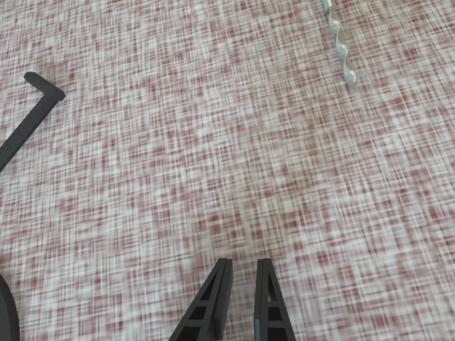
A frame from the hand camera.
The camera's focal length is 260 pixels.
Point the gripper at the drill bit: going by the camera picture, up or down?
Answer: up
Project the fingertip-to-drill bit vector onto the approach axis: how long is it? (Unit: metres) Just the number.
Answer: 0.060
Figure out whether the hex key lies left or right of the hand.
Answer: left
